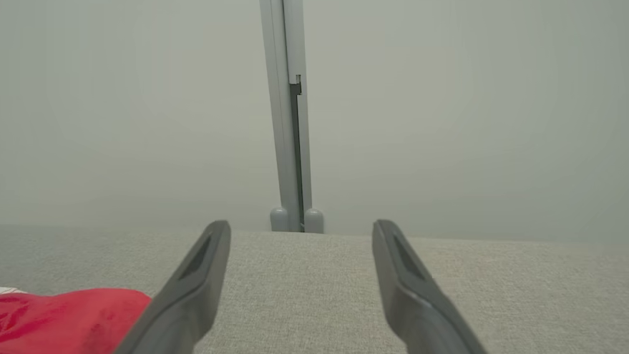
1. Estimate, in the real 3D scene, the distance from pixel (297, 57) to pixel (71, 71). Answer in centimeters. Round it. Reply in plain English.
Somewhere around 47 centimetres.
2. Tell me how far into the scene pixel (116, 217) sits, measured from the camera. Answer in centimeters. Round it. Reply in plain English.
Approximately 81 centimetres.
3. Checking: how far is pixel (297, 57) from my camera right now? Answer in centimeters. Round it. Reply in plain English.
Its depth is about 62 centimetres.
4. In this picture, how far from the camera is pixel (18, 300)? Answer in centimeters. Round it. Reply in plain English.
I'd estimate 24 centimetres.
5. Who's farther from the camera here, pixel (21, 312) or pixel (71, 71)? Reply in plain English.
My answer is pixel (71, 71).
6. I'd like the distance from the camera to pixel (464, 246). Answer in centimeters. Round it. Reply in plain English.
Depth: 37 centimetres.
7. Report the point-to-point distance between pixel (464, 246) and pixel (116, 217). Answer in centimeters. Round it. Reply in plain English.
My estimate is 77 centimetres.
